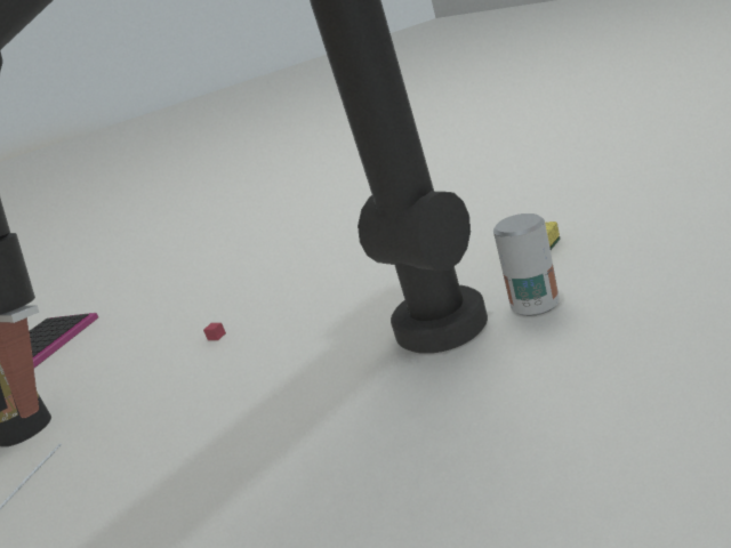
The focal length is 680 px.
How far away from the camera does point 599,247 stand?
39.26 inches

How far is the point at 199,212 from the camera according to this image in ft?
6.185

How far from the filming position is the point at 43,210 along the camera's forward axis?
2.583 m

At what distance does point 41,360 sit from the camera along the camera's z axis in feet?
4.002

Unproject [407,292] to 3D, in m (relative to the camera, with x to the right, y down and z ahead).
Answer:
(0.054, 0.024, 0.870)

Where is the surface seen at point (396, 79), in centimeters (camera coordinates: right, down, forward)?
(3.6, -22.0, 76.1)

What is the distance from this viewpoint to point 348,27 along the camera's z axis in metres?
0.723

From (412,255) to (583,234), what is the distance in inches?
14.92

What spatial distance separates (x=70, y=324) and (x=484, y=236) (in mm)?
792

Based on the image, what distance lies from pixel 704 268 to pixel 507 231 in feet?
0.876

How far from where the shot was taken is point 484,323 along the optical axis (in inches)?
34.58

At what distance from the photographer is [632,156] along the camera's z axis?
1.308 meters

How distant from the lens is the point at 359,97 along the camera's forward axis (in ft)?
2.484

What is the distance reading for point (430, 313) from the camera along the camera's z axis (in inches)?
34.07

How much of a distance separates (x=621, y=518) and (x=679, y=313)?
326 mm

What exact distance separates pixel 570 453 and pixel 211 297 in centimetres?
81.2

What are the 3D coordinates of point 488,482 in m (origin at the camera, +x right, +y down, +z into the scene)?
(0.115, 0.196, 0.628)
